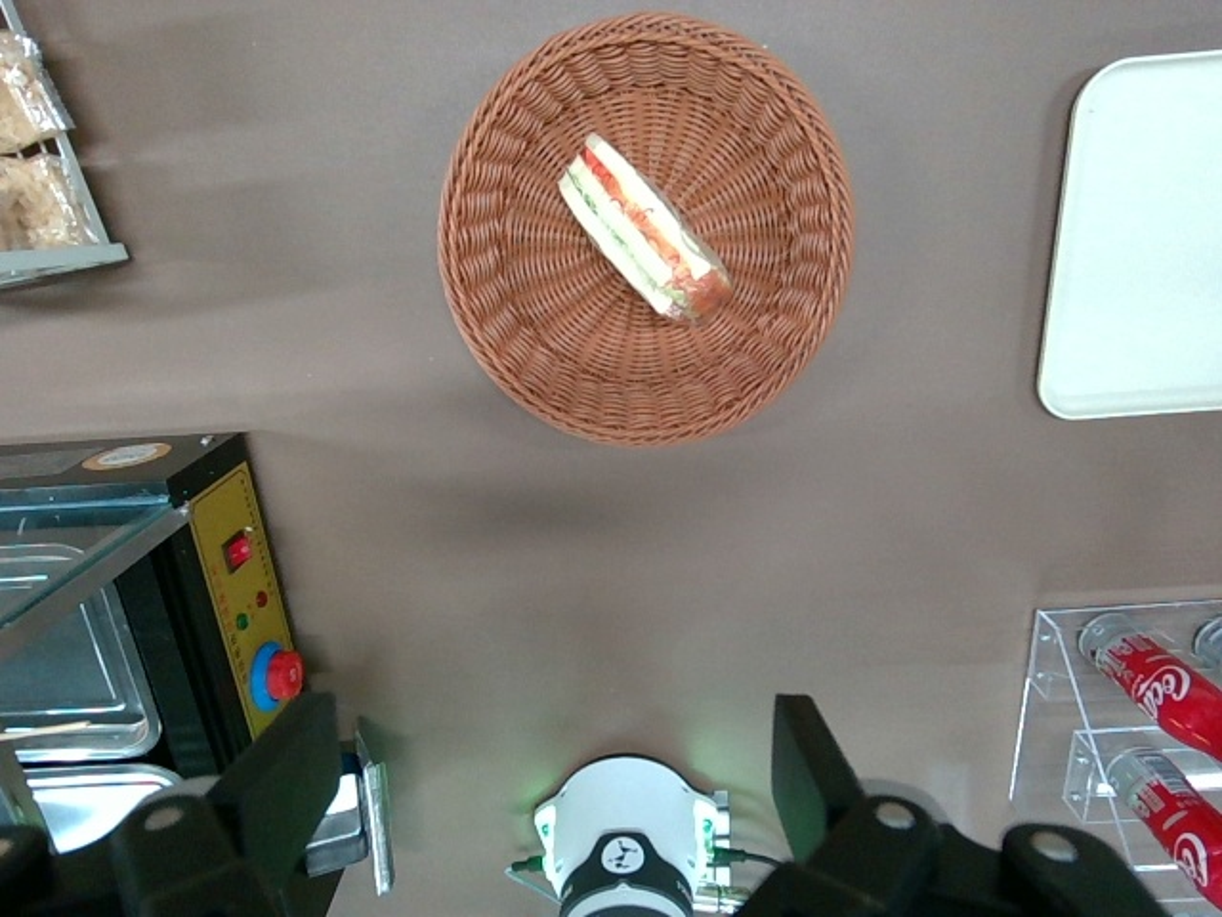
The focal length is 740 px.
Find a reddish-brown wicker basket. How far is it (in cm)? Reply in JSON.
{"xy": [518, 325], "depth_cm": 57.9}
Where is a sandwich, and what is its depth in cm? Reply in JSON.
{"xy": [644, 230], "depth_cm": 47.8}
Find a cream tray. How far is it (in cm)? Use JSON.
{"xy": [1146, 230], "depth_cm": 56.4}
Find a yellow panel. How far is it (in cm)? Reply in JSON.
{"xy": [231, 575], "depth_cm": 59.1}
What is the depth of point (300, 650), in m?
0.709
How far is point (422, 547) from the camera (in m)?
0.669
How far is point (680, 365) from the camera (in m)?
0.592
